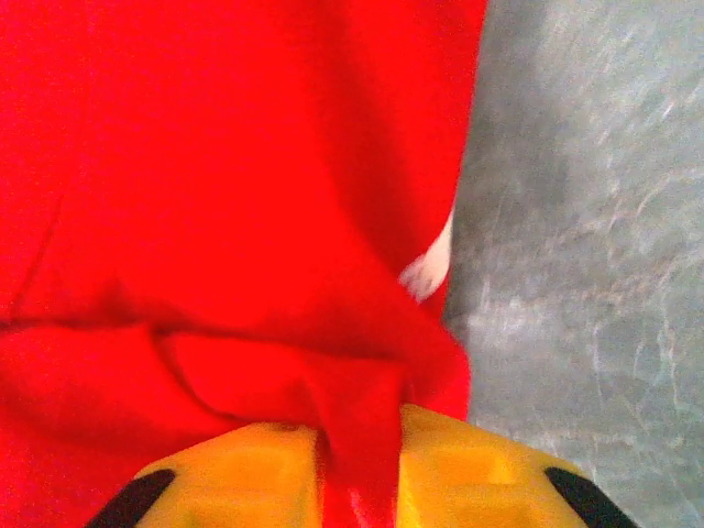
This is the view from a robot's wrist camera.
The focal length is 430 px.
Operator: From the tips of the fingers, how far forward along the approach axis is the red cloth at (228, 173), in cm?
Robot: ~2.3 centimeters
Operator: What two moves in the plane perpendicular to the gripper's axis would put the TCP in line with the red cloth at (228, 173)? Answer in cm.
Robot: 2.8 centimeters to the left, 4.9 centimeters up
